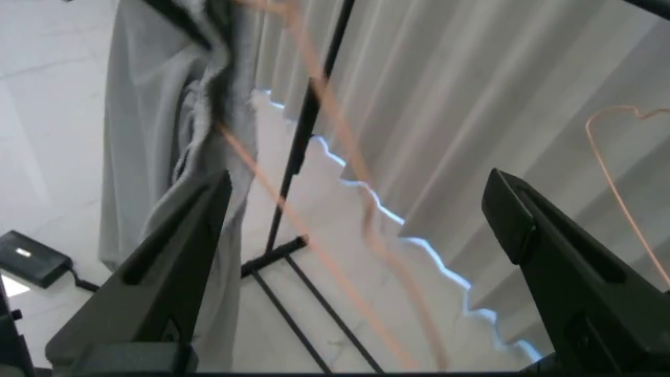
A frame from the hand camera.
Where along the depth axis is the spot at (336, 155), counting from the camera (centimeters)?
approx. 184 centimeters
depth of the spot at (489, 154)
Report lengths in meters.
approx. 1.21 meters
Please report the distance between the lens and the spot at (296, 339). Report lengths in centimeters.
approx. 109 centimeters
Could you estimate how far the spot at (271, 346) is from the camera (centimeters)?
approx. 105 centimeters
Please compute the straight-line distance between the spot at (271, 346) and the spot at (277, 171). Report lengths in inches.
approx. 32 inches
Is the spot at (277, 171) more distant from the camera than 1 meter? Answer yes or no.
yes
